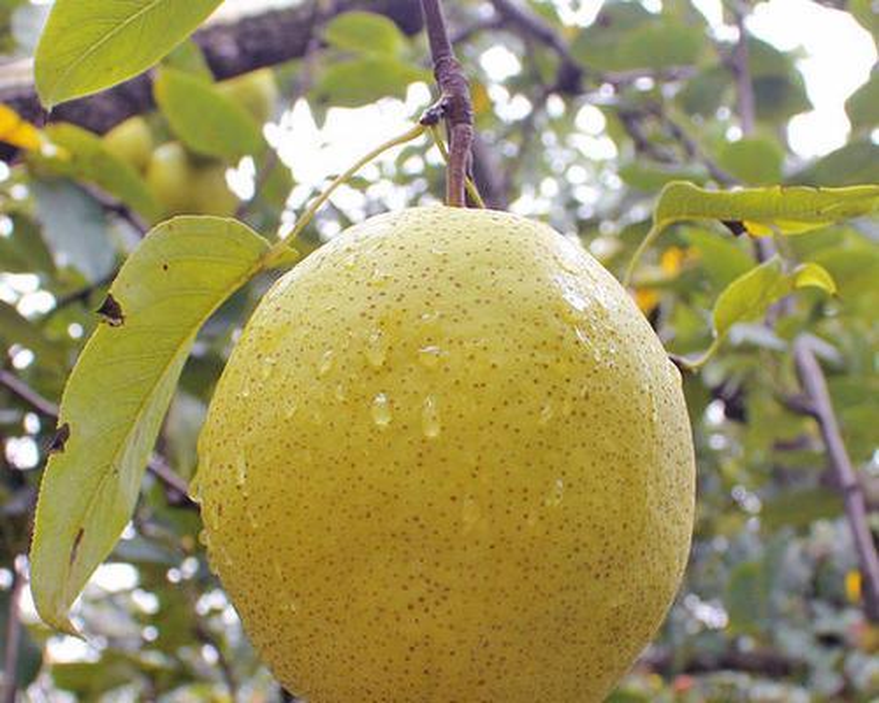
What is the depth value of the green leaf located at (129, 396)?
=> From the viewpoint of this photo, the green leaf located at (129, 396) is 296 mm away.
